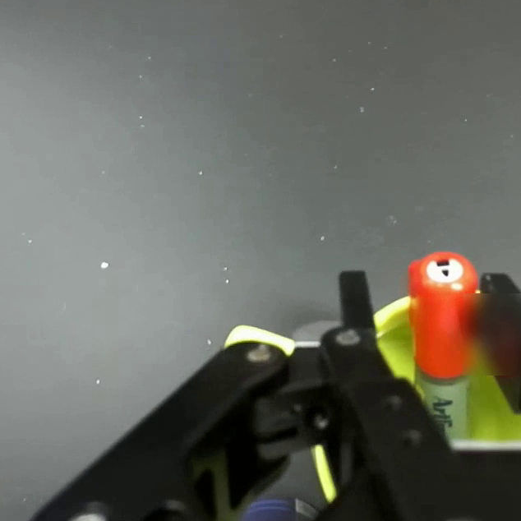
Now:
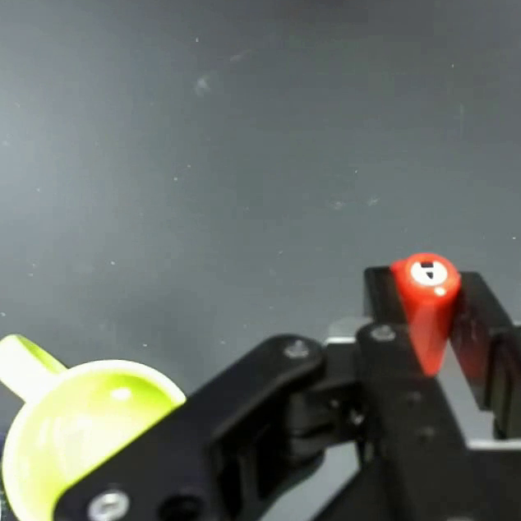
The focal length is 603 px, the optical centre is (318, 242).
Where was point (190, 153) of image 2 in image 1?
[369, 72]
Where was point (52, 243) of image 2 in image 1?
[241, 233]
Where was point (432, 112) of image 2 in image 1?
out of view
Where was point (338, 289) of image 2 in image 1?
out of view
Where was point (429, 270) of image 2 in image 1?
moved
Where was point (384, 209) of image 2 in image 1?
out of view
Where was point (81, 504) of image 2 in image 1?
on the gripper
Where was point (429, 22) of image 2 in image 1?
out of view
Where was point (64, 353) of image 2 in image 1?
hidden
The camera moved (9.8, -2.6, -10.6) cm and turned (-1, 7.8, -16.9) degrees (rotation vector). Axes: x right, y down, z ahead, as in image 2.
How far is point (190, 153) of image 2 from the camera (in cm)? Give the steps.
In image 1: (369, 72)
Lens distortion: small
With the camera's turn undone = (369, 72) rotated by (1, -7.8, 16.9) degrees = (337, 72)
Disparity in x = 337 - 190 = 147 px
Pixels from centre = 337 - 318 = 19 px
Depth = (focal length × move right - pixels from centre × move ahead) / disparity = (603 × 9.8 - 19 × (-10.6)) / 147 = (5909.4 - (-201.4)) / 147 = 6110.8 / 147 = 41.6 cm
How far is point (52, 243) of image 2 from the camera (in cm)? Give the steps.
In image 1: (241, 233)
Lens distortion: small
With the camera's turn undone = (241, 233) rotated by (1, -7.8, 16.9) degrees = (164, 187)
Disparity in x = 164 - 52 = 112 px
Pixels from centre = 164 - 318 = -154 px
Depth = (focal length × move right - pixels from centre × move ahead) / disparity = (603 × 9.8 - (-154) × (-10.6)) / 112 = (5909.4 - 1632.4) / 112 = 4277 / 112 = 38.2 cm
